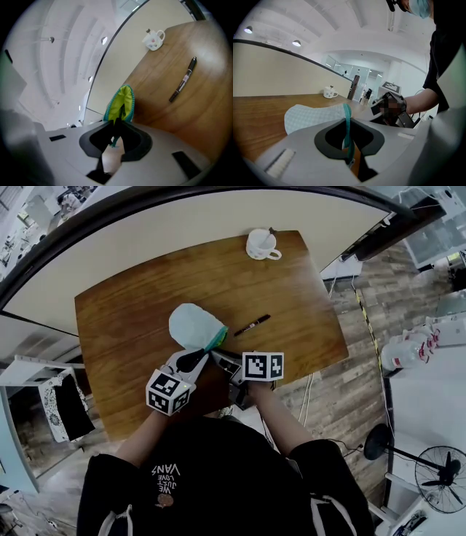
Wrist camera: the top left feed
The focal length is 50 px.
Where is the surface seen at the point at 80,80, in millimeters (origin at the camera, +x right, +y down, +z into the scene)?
(-3114, -1040, 4112)

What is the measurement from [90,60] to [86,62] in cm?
46.7

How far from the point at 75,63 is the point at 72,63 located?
0.912 ft

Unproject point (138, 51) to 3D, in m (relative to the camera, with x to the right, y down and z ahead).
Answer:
(0.153, -0.302, 0.331)

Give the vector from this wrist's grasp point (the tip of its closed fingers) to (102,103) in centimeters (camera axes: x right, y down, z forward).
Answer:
(-18.5, 8.7, 58.6)

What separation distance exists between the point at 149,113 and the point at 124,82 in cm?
36.7

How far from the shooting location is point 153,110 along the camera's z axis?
13.6 cm

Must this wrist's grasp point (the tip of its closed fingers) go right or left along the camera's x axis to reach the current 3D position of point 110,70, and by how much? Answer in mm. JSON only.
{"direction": "left", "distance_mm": 50}

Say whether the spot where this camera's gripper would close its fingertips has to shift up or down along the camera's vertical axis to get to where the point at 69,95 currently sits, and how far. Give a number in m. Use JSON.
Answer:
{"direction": "down", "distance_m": 0.141}

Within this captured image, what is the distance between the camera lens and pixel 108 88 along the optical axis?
0.545 m

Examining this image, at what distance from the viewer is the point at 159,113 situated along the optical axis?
0.379 ft

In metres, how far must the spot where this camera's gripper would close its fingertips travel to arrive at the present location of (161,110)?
0.120

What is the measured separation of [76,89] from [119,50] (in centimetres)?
487.1

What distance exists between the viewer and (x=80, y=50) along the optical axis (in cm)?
265.6

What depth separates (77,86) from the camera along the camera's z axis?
387.5 cm

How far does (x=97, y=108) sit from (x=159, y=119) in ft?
2.566

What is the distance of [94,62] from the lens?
156.64 inches

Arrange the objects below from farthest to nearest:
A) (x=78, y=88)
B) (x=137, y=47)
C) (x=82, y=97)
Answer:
1. (x=82, y=97)
2. (x=78, y=88)
3. (x=137, y=47)

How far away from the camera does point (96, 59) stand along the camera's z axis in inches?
152.47

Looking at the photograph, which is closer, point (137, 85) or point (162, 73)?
point (162, 73)

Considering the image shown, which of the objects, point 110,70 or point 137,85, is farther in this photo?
point 110,70

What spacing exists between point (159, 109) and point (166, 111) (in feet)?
0.068

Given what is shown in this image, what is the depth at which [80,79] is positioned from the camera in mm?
4022

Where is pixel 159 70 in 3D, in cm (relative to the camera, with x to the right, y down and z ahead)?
(16.1, -8.3, 16.8)

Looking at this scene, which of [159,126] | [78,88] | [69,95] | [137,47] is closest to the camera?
[159,126]

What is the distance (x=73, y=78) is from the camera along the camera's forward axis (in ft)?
11.471

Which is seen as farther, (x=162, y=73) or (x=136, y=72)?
(x=136, y=72)
